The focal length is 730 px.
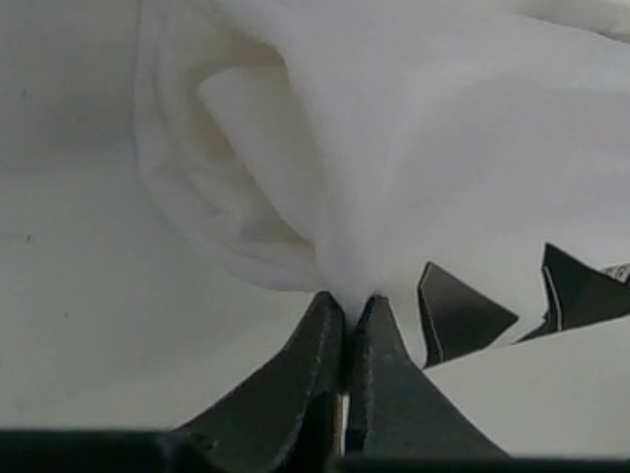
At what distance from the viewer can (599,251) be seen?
17.8 cm

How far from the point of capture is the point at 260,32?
0.549ft

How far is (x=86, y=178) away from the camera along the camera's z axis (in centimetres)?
20.5

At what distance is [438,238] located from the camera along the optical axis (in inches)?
6.06

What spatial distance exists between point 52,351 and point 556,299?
0.145 metres

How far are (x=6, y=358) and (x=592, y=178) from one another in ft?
0.561

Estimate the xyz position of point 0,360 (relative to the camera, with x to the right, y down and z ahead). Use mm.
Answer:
(-88, 35, 214)

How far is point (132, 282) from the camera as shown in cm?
22.5

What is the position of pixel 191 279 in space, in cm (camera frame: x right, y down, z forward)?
(-3.8, 1.3, 23.6)

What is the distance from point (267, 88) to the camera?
0.564ft

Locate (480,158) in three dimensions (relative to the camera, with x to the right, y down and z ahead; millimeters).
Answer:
(40, -19, 171)

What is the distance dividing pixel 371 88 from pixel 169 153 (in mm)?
72

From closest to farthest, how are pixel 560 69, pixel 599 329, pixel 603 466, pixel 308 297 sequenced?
pixel 603 466 < pixel 560 69 < pixel 308 297 < pixel 599 329

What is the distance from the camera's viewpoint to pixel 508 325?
16.3cm

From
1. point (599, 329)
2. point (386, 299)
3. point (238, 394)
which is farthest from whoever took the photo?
point (599, 329)

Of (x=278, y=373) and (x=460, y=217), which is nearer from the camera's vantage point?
(x=278, y=373)

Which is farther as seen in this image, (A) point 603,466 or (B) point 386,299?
(B) point 386,299

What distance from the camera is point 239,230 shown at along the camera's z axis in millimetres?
195

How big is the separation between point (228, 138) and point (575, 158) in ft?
0.301

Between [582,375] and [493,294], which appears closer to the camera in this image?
[493,294]

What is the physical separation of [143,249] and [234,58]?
0.066 metres

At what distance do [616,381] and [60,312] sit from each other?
338mm

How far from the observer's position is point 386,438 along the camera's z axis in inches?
3.04
